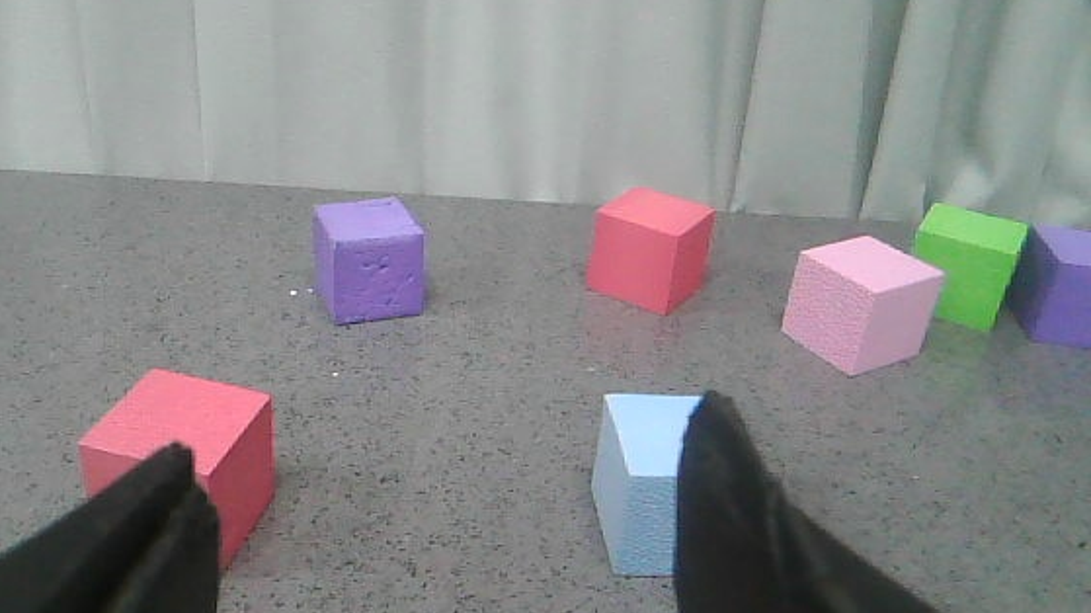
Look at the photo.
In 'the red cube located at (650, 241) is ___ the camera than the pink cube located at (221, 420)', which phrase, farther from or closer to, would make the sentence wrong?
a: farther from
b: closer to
b: closer to
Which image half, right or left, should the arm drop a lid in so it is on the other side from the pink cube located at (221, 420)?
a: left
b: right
b: right
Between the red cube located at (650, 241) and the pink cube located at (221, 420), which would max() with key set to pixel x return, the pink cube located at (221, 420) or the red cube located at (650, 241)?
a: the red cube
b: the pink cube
a: the red cube
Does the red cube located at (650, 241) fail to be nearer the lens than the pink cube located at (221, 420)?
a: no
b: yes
b: yes
